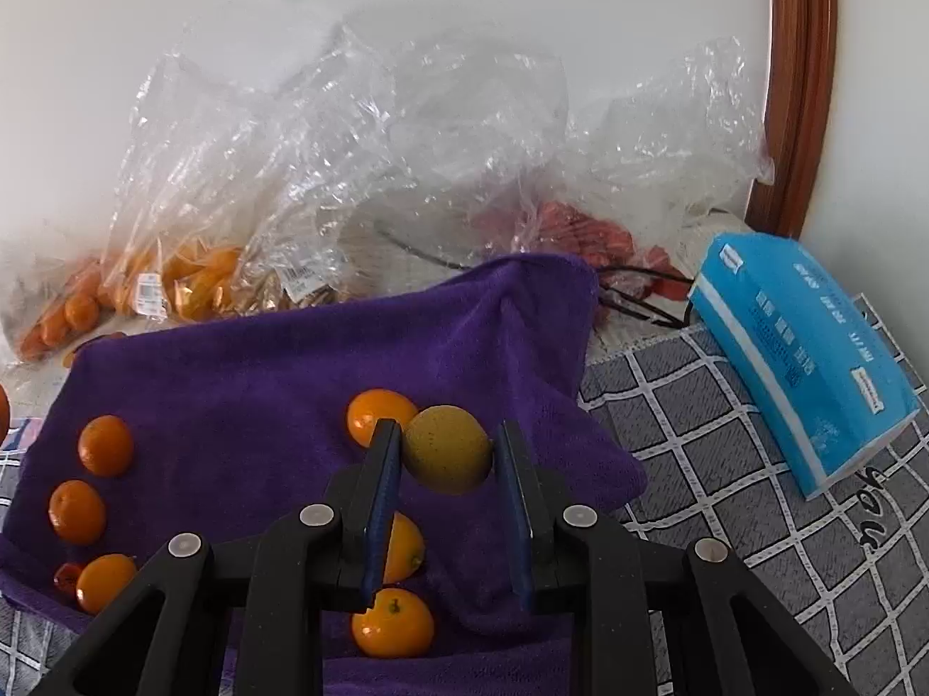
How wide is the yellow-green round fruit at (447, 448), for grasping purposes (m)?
0.023
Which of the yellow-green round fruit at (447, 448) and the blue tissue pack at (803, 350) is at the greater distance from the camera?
blue tissue pack
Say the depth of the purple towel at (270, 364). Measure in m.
0.269
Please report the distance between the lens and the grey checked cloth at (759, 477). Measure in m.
0.167
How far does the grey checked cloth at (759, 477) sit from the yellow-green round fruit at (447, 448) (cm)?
17.0
